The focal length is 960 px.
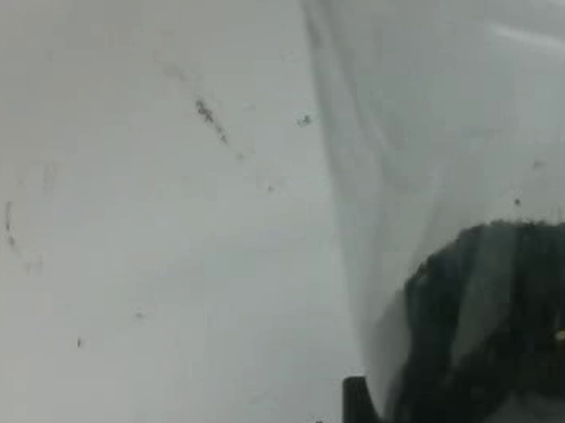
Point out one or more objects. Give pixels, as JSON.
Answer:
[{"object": "dark grains", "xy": [549, 323]}]

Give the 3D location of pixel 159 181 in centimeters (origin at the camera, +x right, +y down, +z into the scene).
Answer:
(-6.2, -1.5, 49.2)

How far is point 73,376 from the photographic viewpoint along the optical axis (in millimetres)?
438

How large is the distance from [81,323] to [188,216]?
71 millimetres

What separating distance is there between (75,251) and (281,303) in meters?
0.12

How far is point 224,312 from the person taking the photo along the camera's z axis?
42.7 cm

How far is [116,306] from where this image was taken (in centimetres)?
45.3

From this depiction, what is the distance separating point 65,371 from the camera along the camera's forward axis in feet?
1.45

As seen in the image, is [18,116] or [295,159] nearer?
[295,159]

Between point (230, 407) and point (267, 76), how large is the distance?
190 mm

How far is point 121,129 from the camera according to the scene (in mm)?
527

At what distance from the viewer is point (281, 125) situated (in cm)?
48.3

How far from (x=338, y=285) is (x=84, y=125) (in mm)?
200

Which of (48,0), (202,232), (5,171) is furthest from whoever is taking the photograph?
(48,0)

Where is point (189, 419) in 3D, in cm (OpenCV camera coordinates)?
(-3.9, 8.7, 40.1)

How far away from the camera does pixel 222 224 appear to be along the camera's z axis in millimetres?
459

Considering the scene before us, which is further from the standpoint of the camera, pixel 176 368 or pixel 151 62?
pixel 151 62

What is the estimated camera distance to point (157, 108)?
0.53 m
